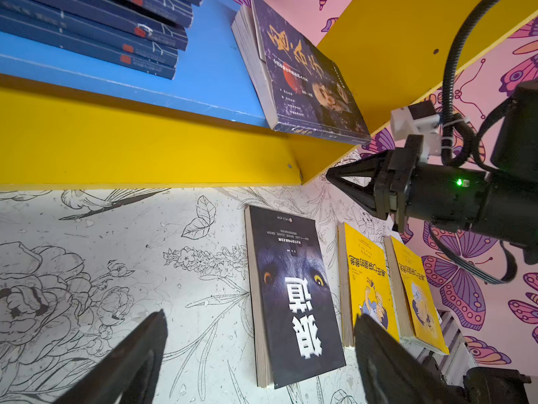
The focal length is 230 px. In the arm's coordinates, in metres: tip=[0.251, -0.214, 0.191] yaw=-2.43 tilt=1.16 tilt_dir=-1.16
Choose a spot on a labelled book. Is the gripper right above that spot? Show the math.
Labelled book: pixel (297, 341)
Where the gripper would land: (151, 349)
Error right in the image ≈ 0.168 m
Error up in the image ≈ 0.010 m
Image right, in the arm's axes = (cos(yaw), sin(yaw)) = (cos(-2.43), sin(-2.43)) = (-0.757, -0.653)
Image up, in the arm's axes = (-sin(yaw), cos(yaw)) = (0.653, -0.757)
Move = error right × image right + error up × image up = 0.168 × (-0.757, -0.653) + 0.010 × (0.653, -0.757) = (-0.121, -0.117) m
Goal = tip + move = (0.251, -0.214) + (-0.121, -0.117) = (0.130, -0.331) m
Length of the move = √((-0.121)² + (-0.117)²) = 0.168 m
Lined up (within 0.02 m)? 0.168 ≥ 0.02, so no
